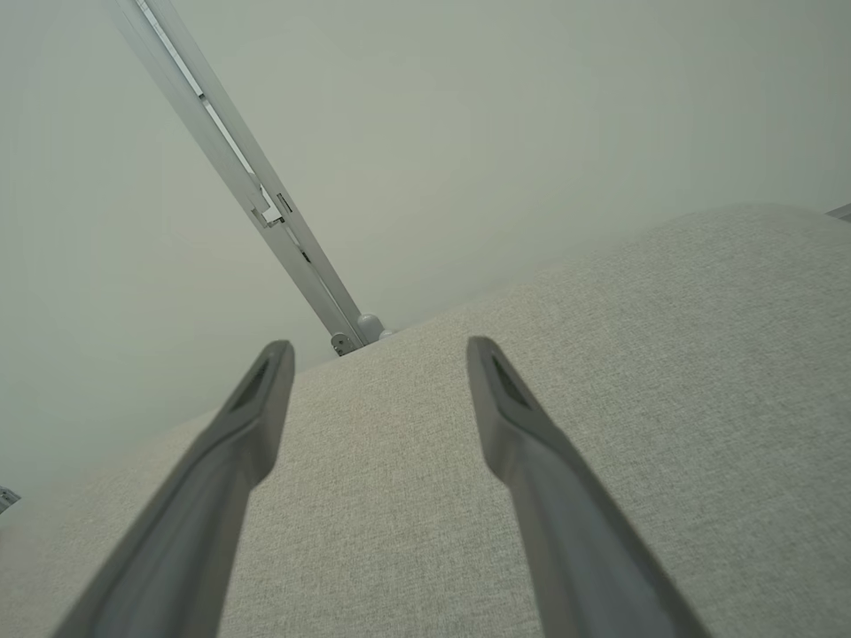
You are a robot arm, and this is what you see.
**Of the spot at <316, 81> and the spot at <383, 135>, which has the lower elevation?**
spot at <383, 135>

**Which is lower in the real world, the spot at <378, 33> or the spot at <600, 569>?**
spot at <600, 569>

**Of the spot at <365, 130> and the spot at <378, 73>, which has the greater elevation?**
spot at <378, 73>

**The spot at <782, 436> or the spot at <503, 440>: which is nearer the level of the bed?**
spot at <782, 436>

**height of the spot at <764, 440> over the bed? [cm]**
0.0

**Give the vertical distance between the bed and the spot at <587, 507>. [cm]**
16.3

